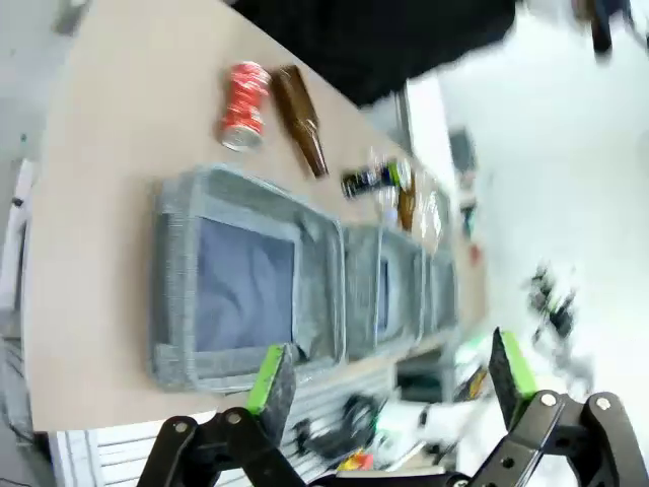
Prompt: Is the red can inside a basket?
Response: No, it is lying on the table outside the baskets.

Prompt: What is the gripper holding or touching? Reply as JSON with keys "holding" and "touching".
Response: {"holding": null, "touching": null}

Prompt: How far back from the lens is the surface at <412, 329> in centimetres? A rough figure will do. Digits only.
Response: 82

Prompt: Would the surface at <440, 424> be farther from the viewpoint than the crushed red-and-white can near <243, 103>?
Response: yes

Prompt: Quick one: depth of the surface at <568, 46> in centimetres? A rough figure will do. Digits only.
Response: 215

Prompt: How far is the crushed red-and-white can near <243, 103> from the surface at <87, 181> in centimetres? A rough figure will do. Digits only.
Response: 24

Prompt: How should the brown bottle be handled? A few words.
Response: Grip gently around its body.

